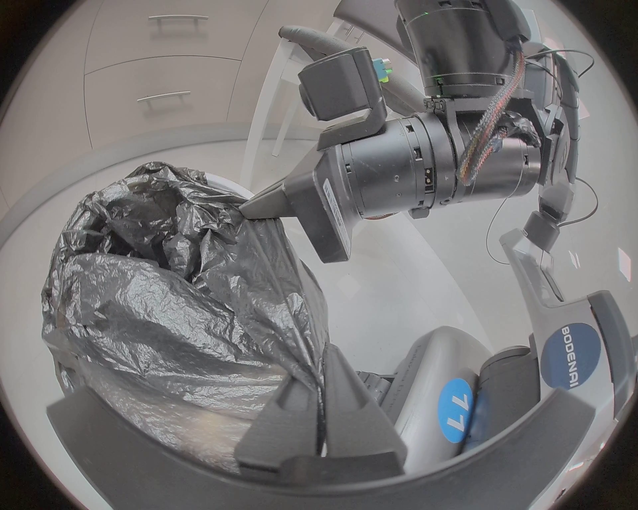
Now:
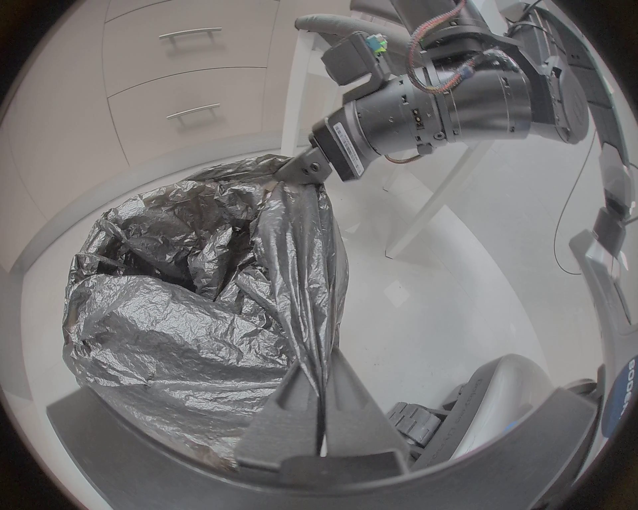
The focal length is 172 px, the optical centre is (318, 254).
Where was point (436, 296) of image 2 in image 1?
[381, 282]
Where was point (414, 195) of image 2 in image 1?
hidden
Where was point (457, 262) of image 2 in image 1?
[401, 254]
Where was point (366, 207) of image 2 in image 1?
hidden
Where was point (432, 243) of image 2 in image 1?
[379, 237]
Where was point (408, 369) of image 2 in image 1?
[358, 344]
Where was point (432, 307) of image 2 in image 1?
[378, 292]
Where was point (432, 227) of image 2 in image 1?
[380, 223]
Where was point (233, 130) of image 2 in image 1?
[198, 119]
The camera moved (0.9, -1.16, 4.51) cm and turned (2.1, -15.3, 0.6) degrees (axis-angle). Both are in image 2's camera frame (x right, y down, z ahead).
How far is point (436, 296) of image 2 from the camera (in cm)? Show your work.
Same point in image 1: (381, 282)
Lens distortion: too large to triangulate
Estimated depth ≈ 46.0 cm
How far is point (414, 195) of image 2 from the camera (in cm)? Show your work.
Same point in image 1: hidden, so can't triangulate
Estimated depth ≈ 76.0 cm
